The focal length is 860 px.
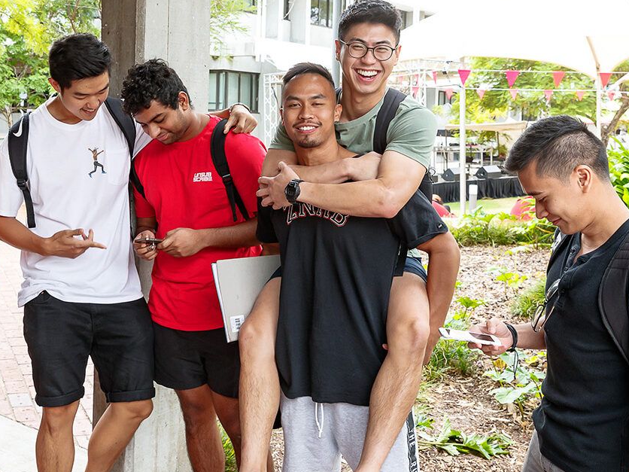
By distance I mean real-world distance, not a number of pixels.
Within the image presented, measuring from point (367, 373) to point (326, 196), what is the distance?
663 millimetres

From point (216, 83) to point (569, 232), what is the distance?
1249 inches

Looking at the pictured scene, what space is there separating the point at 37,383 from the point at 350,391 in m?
1.36

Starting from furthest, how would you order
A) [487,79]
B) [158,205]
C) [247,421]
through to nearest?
1. [487,79]
2. [158,205]
3. [247,421]

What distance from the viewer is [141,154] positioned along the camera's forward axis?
143 inches

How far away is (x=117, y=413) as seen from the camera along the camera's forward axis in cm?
364

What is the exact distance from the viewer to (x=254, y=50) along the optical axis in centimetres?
3363

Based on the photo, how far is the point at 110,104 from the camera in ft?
12.0

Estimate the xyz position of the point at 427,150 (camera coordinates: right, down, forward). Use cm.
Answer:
(39, -30, 306)

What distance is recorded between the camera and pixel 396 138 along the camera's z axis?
10.2 ft

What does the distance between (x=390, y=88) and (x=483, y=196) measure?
1925 cm

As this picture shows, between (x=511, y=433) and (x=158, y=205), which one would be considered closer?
(x=158, y=205)

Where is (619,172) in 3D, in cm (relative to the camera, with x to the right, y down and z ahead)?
(375, -79, 1118)

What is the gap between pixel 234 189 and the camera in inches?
139

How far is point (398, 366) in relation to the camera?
3016 millimetres

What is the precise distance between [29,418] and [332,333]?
11.7 ft

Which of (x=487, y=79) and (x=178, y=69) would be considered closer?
(x=178, y=69)

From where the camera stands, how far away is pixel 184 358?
11.9 feet

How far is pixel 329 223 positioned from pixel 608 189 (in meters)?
0.92

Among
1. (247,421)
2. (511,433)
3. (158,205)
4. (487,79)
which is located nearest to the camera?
(247,421)

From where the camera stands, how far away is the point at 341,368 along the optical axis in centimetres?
310

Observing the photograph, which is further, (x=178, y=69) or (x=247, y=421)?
(x=178, y=69)

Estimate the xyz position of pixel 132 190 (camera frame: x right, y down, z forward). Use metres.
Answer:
(-0.81, -0.20, 3.76)
